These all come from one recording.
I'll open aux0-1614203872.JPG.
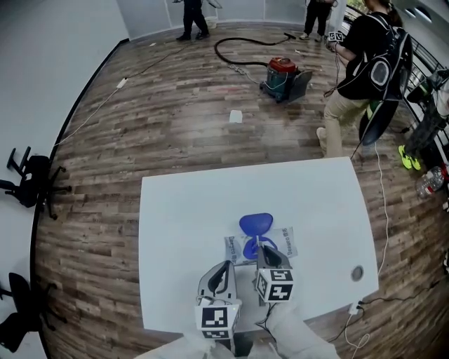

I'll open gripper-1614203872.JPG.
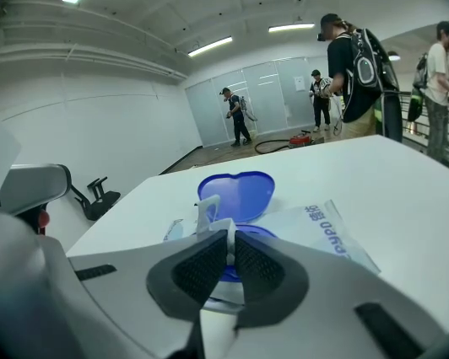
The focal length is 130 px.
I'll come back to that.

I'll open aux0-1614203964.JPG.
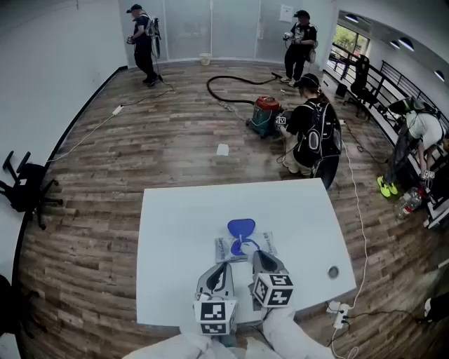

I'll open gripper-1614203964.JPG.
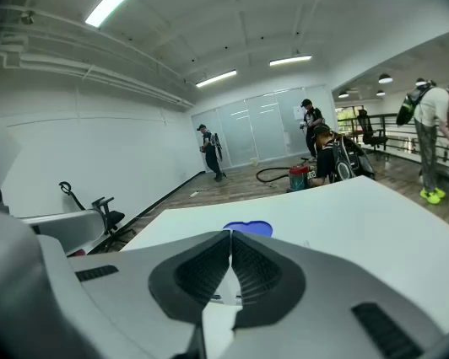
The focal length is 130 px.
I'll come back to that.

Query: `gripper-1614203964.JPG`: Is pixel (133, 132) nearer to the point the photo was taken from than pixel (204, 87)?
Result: yes
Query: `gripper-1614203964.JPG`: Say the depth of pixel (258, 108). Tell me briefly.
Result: Approximately 12.9 feet.
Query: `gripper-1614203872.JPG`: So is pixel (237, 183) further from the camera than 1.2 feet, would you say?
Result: no
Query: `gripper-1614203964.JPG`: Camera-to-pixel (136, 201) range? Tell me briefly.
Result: Close to 8.0 feet.
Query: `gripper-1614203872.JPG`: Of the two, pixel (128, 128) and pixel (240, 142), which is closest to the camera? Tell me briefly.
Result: Closer: pixel (128, 128)
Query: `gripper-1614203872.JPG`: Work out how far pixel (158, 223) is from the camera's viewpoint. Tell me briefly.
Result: About 0.8 feet.
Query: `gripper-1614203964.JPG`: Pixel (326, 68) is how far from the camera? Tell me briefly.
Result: 8.9 feet from the camera.
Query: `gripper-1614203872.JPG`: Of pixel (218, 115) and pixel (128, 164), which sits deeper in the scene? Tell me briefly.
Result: pixel (218, 115)
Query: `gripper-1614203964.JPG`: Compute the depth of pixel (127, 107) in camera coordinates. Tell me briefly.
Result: About 7.6 feet from the camera.
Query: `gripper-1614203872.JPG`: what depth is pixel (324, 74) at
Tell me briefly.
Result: I'd say 8.6 feet.
